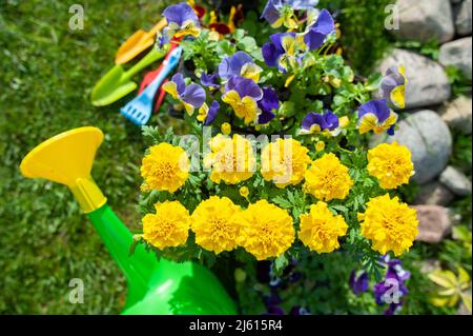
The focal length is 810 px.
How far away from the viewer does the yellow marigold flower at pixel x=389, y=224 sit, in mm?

775 mm

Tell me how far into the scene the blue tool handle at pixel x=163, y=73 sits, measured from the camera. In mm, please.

1096 mm

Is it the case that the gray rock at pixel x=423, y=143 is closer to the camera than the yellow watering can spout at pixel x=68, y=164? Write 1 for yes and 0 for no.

0

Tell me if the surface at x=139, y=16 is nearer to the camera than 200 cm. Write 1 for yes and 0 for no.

1

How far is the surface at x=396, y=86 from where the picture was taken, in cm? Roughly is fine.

85 cm

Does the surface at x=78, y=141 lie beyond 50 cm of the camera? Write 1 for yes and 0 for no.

1

